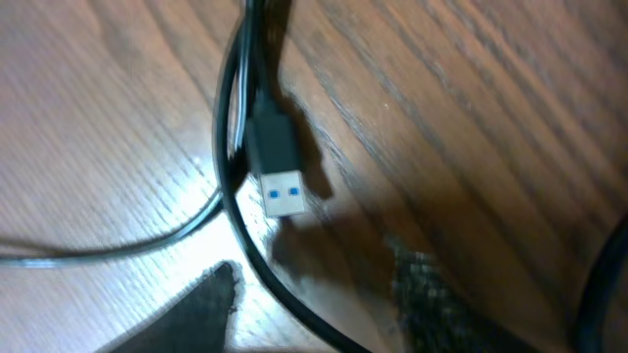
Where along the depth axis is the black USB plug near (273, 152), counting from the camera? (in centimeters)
~9.4 cm
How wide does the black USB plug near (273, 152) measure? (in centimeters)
~1.6 cm
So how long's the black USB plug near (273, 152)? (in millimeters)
~36 mm
